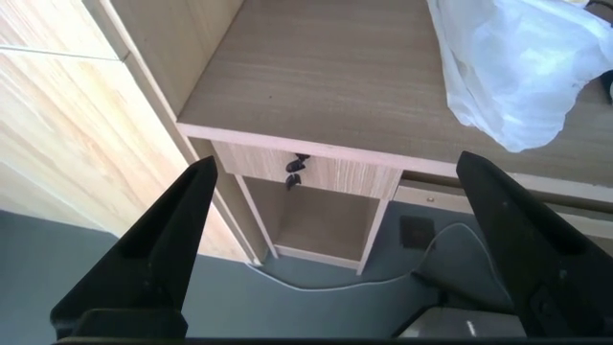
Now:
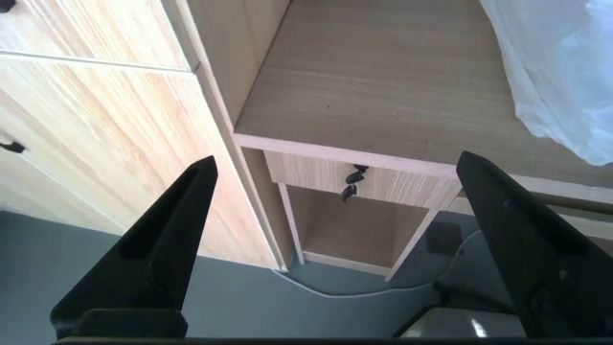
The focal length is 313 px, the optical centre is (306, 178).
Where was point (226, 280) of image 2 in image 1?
[201, 274]
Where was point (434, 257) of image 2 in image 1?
[407, 250]
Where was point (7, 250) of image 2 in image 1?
out of view
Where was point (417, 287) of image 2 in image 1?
[388, 281]
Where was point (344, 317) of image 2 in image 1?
[315, 310]
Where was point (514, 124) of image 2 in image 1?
[445, 113]
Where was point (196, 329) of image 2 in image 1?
hidden
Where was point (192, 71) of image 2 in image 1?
[120, 59]
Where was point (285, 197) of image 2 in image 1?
[245, 189]
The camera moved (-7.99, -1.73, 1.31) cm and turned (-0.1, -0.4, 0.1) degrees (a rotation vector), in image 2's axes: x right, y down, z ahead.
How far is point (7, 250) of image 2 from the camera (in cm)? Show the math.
In image 1: out of view, so can't triangulate
Depth by eye ≈ 114.6 cm
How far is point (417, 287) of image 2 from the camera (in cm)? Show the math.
In image 1: (388, 281)
Lens distortion: small
Corrected for the turn = (388, 281) rotated by (0.1, 0.4, -0.1) degrees = (390, 280)
Disparity in x = 390 - 417 = -27 px
Pixels from centre = 390 - 306 = 84 px
Depth = (focal length * move right - pixels from centre * move ahead) / disparity = (313 * (-7.99) - 84 * 1.31) / (-27) = (-2500.87 - 110.04) / (-27) = -2610.91 / (-27) = 96.7 cm
